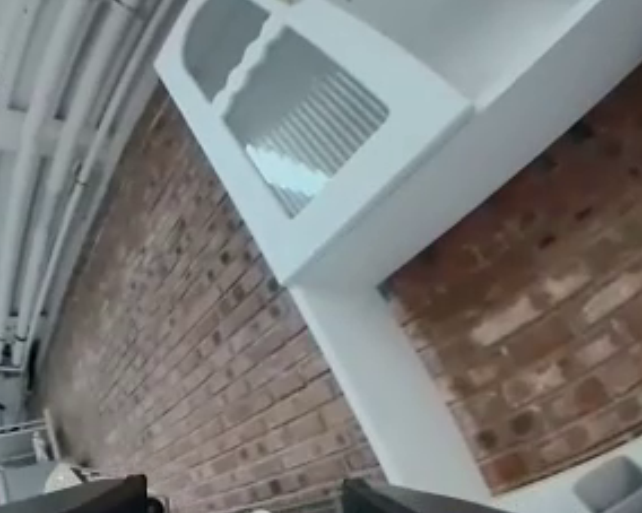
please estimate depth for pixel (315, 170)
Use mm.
Around 439 mm.

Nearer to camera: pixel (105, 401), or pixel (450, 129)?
Pixel (450, 129).

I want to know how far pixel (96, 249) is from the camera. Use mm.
Around 1601 mm.

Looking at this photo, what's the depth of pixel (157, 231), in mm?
Around 1233 mm.

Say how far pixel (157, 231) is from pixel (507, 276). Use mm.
Around 1160 mm.

